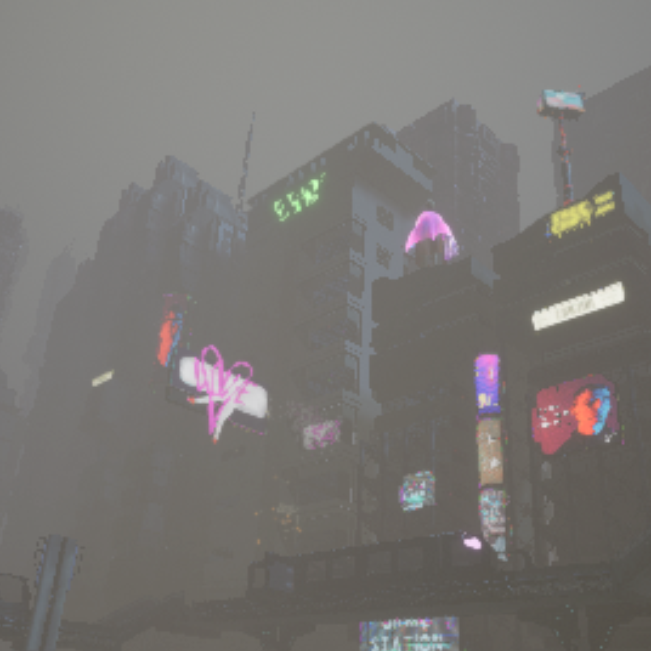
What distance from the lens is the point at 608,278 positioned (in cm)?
5990

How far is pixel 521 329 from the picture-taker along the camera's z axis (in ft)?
210

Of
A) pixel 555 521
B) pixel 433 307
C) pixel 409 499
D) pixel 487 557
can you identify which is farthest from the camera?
pixel 433 307

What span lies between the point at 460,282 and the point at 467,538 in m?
29.2

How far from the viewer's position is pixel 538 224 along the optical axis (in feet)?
219

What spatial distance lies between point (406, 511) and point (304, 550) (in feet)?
64.7

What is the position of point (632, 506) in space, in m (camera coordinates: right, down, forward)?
(20.76, 12.33, 53.12)

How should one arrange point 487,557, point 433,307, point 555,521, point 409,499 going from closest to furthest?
point 487,557
point 555,521
point 409,499
point 433,307

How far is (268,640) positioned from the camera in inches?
2402

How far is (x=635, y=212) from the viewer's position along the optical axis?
62.9m

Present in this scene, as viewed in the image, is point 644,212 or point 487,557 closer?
point 487,557

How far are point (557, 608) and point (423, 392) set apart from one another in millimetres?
27877

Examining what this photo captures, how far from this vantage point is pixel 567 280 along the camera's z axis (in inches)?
2528

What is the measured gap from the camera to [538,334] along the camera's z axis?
62.5 m

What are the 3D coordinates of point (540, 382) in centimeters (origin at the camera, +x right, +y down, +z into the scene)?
(1661, 450, 6081)

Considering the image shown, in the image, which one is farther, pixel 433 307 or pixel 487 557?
pixel 433 307

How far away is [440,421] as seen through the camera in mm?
68045

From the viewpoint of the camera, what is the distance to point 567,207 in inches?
2572

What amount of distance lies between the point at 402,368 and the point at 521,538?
18.3 m

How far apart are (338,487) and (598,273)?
34.1 metres

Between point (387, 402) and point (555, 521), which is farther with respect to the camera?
point (387, 402)

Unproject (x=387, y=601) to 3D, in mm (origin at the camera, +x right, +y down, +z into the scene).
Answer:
(3978, 18052, 50542)

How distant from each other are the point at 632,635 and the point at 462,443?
68.4 feet
